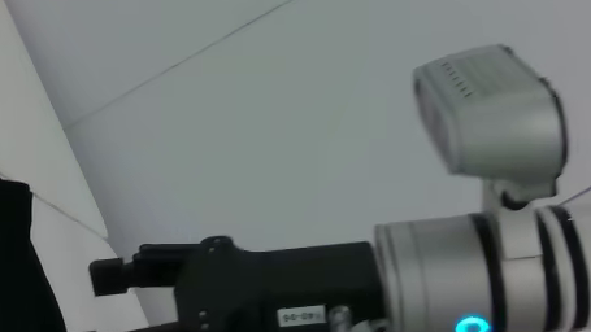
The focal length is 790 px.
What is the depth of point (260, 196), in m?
0.889
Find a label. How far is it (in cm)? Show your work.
Position in the image: (301, 315)
Endpoints: (278, 318), (325, 314)
Span in the image = sqrt((325 - 278)^2 + (318 - 314)^2) = 47 px
Physical span ≈ 2.4 cm
Distance from the camera = focal length * physical span / span in the image = 790 * 2.4 / 47 = 40.3 cm
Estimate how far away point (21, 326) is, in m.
0.478
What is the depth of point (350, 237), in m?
0.854
